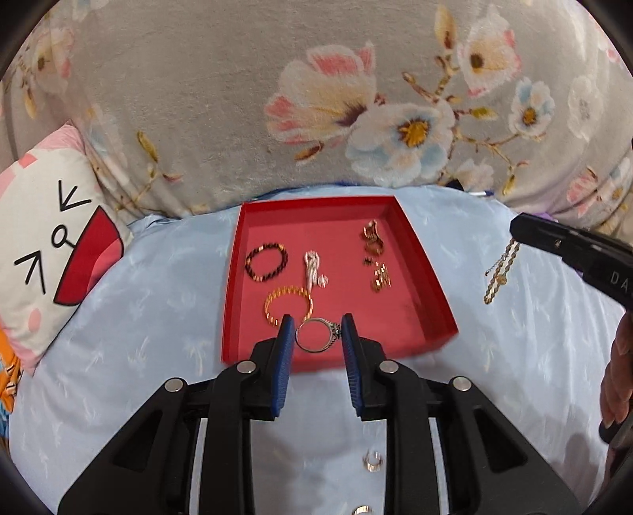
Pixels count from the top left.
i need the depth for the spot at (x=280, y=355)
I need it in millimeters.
The camera is 87 millimeters from the spot at (x=280, y=355).
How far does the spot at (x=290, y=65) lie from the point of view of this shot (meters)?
Approximately 0.269 meters.
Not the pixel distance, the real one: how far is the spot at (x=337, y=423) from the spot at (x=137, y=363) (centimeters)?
They're about 24.8 centimeters apart.
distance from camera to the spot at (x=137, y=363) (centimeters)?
It's roughly 22.3 centimeters from the lens.
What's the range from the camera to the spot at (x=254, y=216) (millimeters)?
I'd say 372 millimeters.
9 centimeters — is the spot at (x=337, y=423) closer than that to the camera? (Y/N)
N
